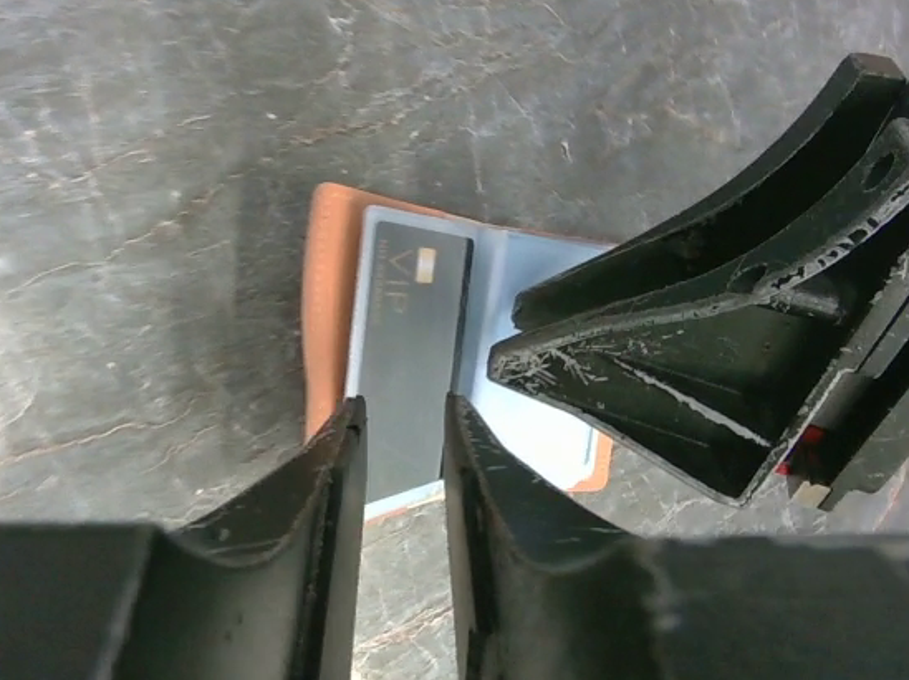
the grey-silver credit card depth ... 22.4 cm
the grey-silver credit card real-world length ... 9.7 cm
